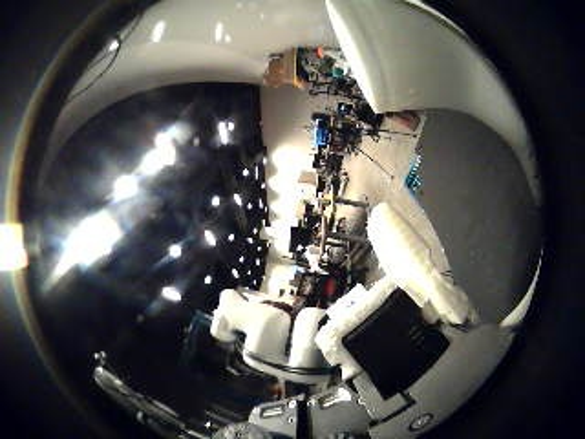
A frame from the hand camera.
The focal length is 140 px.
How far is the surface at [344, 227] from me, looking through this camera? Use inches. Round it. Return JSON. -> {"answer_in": 138}
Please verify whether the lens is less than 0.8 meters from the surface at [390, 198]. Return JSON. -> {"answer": false}
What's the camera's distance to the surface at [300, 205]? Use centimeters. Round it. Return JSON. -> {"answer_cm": 640}
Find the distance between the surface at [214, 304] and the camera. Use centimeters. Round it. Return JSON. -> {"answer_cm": 430}
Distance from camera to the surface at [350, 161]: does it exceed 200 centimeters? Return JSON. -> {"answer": true}
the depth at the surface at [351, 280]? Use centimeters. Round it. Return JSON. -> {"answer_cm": 213}
